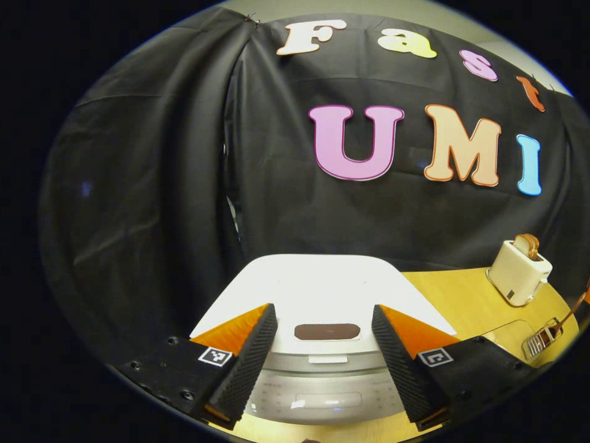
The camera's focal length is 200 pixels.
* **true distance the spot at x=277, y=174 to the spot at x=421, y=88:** 59.8 cm
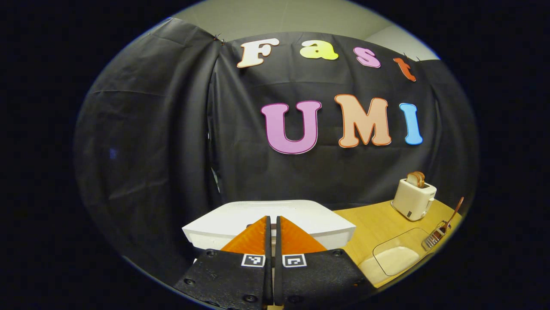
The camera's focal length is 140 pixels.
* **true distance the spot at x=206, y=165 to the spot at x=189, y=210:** 27.7 cm
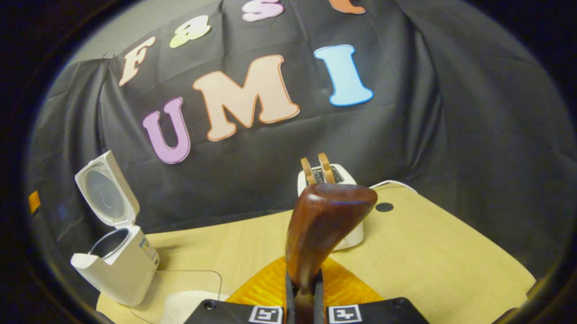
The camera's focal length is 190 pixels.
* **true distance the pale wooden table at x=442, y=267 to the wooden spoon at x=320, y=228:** 36.2 cm
